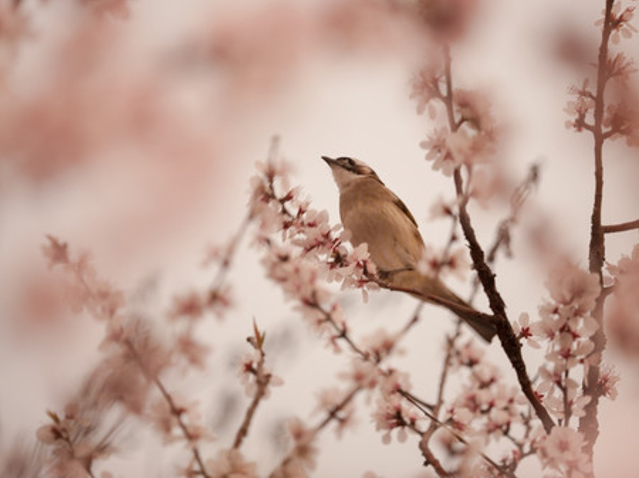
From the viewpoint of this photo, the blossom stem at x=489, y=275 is 711 mm away.
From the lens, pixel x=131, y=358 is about 721 mm away.
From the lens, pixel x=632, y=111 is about 769 mm away.
